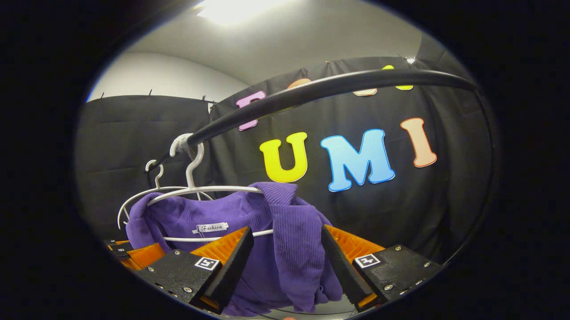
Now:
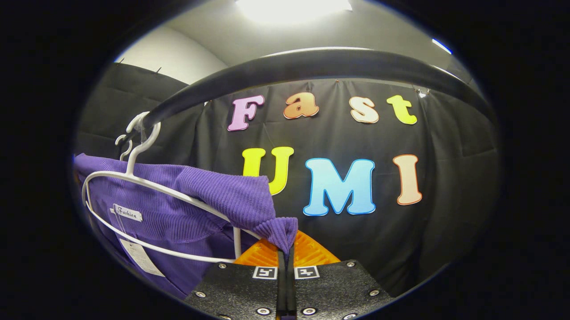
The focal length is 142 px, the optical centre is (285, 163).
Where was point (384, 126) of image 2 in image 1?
[384, 96]
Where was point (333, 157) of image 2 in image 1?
[344, 132]
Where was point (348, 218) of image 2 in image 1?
[371, 187]
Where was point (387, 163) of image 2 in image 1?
[395, 129]
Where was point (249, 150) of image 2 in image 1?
[265, 144]
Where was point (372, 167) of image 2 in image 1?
[383, 135]
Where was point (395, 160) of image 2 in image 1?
[403, 125]
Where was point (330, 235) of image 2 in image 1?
[359, 206]
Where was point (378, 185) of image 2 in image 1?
[392, 151]
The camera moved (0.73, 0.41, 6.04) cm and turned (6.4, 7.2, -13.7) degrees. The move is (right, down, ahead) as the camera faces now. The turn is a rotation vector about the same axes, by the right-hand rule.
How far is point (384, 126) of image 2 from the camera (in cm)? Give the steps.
In image 1: (384, 96)
Lens distortion: too large to triangulate
Depth by eye ~ 74.3 cm
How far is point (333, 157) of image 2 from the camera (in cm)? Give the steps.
In image 1: (344, 132)
Lens distortion: too large to triangulate
Depth by eye ~ 78.5 cm
